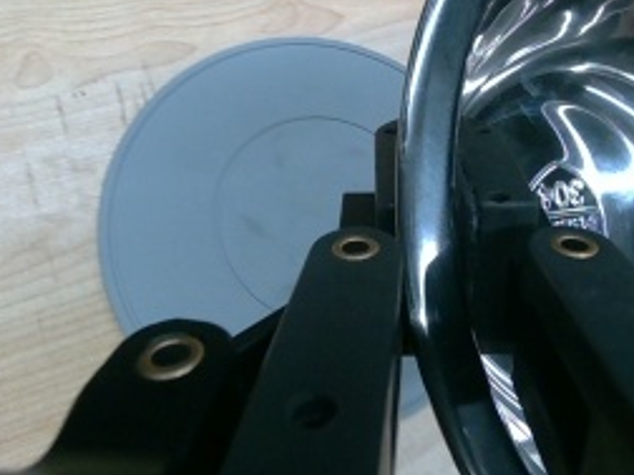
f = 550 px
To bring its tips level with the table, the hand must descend 11.6 cm.
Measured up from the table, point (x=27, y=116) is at 0.0 cm.
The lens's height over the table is 21.0 cm.
